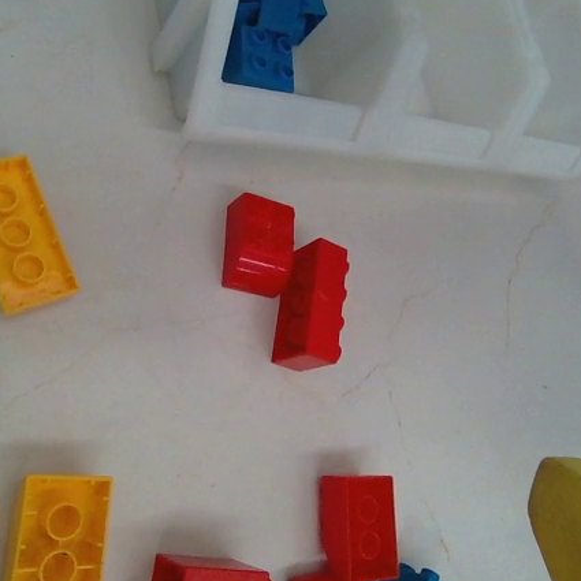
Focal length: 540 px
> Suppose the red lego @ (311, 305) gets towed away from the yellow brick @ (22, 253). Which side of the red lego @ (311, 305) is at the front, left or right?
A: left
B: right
B
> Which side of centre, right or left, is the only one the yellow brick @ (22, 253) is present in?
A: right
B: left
B
